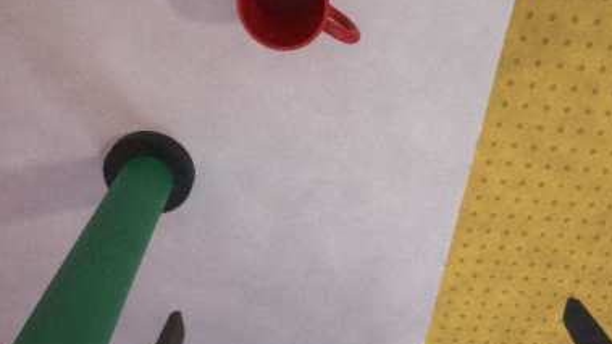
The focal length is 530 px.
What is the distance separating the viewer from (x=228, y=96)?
536 mm

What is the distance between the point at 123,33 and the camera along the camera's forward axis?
0.51 m

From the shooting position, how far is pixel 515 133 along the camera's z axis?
1247 millimetres

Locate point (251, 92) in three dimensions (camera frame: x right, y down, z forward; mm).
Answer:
(-54, -78, 534)

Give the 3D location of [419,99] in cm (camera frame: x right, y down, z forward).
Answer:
(11.4, -7.3, 53.6)

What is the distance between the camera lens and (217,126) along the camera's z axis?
1.809ft

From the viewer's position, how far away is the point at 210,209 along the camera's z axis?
598mm

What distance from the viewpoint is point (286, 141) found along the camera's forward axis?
21.98 inches

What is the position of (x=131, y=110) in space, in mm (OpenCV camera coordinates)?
(-173, -61, 544)

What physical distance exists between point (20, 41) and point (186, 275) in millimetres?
301

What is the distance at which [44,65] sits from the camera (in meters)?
0.52

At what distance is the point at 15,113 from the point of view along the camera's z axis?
1.793 feet

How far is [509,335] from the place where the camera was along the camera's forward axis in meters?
1.56

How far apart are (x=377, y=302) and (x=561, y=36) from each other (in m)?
0.81
